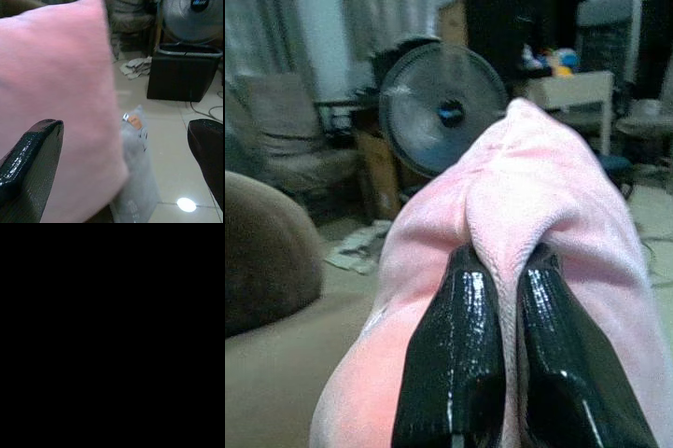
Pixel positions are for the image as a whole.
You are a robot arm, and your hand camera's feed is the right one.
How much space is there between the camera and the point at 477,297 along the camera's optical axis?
6.8cm

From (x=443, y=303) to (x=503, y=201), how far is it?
3.8 centimetres

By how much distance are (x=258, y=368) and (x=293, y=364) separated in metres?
0.05

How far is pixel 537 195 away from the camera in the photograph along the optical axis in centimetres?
10.6

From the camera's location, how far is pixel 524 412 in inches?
2.53

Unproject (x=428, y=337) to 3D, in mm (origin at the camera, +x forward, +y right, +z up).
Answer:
(66, -4, -19)

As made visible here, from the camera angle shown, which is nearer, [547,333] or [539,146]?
[547,333]

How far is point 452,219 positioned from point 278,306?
25.64 inches

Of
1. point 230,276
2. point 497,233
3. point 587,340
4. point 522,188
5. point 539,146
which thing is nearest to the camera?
point 587,340

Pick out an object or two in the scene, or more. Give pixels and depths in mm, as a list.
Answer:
- pink fabric (554, 204): 101 mm

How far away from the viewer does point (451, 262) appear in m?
0.08

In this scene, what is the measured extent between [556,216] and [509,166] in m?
0.04

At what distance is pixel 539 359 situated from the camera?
60mm

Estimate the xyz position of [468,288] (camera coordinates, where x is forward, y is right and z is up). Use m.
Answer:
(0.069, 0.003, -0.012)

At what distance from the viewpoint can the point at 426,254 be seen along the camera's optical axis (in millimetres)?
124

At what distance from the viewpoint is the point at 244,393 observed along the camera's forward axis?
47.9cm

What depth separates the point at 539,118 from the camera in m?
0.19

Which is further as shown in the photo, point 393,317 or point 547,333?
point 393,317
